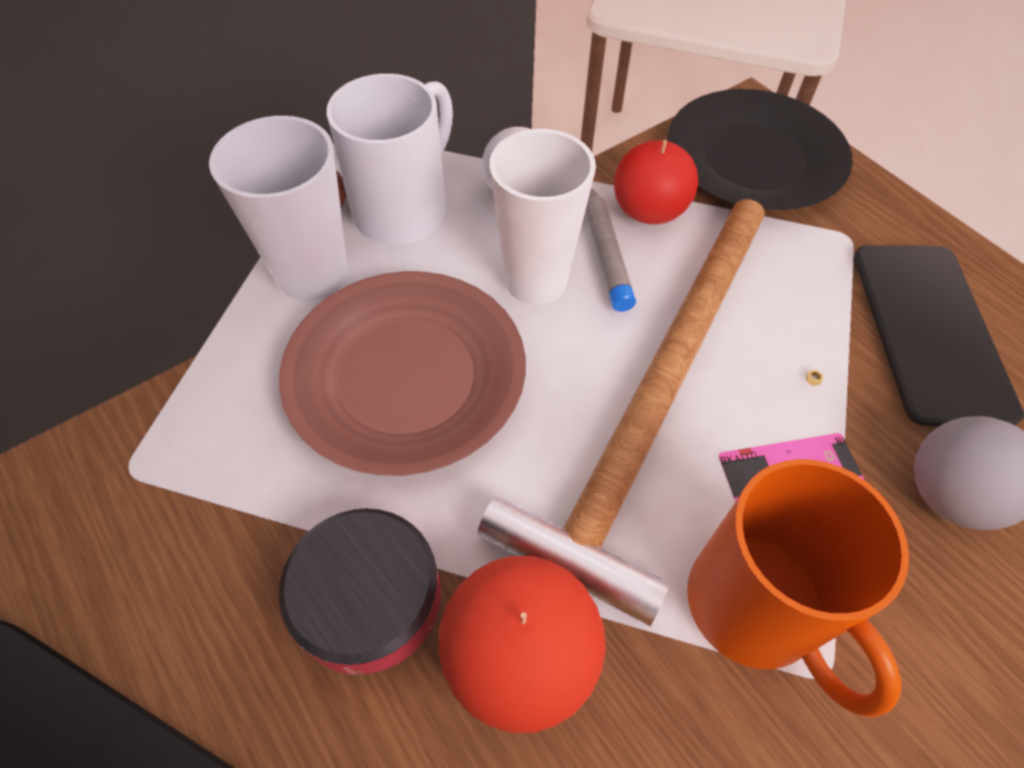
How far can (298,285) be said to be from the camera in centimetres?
51.2

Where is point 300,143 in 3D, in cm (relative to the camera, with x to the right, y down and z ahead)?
(-14.3, -16.2, 48.2)

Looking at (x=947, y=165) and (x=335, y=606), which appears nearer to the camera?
(x=335, y=606)

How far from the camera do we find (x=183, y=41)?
2.274 ft

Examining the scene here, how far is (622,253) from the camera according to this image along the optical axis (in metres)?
0.558

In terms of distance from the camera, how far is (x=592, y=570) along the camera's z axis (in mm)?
396

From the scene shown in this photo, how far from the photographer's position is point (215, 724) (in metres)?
0.377

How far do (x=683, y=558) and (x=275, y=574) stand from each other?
0.794 feet

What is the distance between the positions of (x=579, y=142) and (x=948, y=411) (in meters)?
0.301

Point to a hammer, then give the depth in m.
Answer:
(629, 447), 0.438 m

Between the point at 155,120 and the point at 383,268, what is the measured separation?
371mm

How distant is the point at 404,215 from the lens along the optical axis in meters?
0.536

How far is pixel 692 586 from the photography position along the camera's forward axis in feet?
1.324

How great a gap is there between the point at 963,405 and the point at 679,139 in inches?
12.01

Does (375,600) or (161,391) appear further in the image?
(161,391)

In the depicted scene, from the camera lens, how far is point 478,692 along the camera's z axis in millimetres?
328

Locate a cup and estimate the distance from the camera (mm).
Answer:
(292,216), 449 mm

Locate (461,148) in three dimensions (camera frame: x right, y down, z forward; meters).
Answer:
(-0.072, -0.337, 1.021)

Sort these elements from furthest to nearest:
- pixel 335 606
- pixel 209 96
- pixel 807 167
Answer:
pixel 209 96 → pixel 807 167 → pixel 335 606
